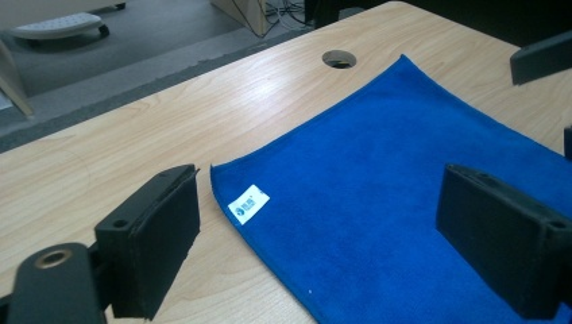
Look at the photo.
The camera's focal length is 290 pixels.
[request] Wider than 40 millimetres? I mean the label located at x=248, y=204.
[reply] no
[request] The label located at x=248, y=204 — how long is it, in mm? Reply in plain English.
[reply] The estimated length of the label located at x=248, y=204 is 32 millimetres.
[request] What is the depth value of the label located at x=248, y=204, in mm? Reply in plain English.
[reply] The camera is separated from the label located at x=248, y=204 by 252 millimetres.
